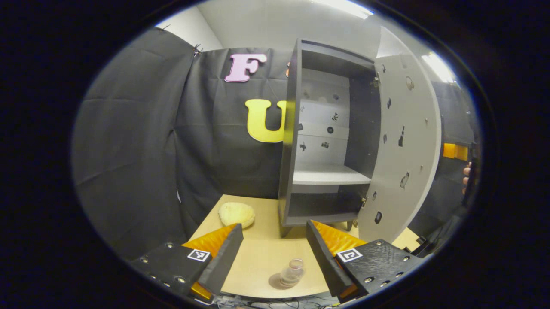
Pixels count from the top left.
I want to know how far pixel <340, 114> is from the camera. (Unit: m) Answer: Roughly 0.708 metres.
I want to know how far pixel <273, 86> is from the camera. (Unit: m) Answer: Roughly 0.851 metres.
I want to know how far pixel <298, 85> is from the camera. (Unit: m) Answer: Roughly 0.388 metres.
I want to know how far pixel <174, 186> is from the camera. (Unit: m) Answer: Roughly 0.758 metres.
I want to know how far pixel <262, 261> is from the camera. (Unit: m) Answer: Roughly 0.375 metres.
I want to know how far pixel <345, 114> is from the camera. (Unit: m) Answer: Roughly 0.708 metres.
